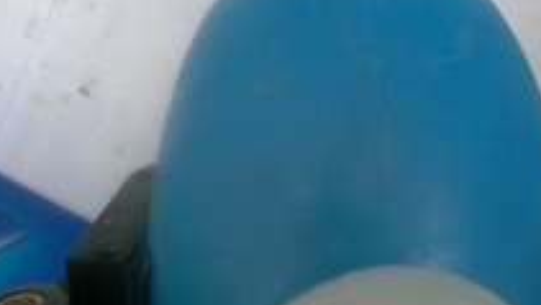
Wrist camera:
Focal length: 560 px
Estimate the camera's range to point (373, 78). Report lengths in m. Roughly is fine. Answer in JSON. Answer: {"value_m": 0.08}
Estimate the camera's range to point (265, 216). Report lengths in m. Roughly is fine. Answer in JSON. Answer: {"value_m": 0.07}
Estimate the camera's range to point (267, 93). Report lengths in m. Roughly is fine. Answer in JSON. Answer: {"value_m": 0.08}
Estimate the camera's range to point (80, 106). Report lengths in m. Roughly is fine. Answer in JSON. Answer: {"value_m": 0.35}
